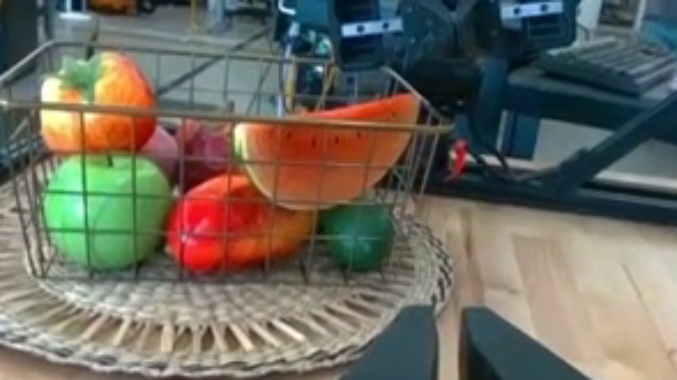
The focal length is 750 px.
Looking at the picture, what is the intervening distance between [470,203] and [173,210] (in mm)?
213

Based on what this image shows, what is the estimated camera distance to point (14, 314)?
14.28 inches

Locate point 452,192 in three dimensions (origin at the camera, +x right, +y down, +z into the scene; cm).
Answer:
(8.7, 0.2, 56.3)

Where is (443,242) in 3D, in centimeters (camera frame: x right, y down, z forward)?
(6.6, 3.3, 46.5)

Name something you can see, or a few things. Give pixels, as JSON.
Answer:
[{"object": "rectangular wire-grid basket", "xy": [215, 77]}]

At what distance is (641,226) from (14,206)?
0.410 meters

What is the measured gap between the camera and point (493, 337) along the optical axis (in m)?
0.091

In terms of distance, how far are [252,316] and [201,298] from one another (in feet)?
0.100

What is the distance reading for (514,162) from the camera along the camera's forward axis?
60.6 centimetres

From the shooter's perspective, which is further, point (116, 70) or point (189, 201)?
point (116, 70)

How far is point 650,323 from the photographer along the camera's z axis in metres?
0.401

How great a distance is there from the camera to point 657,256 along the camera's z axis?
475mm

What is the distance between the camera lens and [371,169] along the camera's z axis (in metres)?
0.410

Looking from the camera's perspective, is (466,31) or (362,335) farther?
(466,31)

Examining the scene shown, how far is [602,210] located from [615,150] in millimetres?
50

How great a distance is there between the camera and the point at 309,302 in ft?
1.290

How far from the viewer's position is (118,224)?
1.294 feet

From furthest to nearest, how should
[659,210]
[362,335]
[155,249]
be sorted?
[659,210] → [155,249] → [362,335]
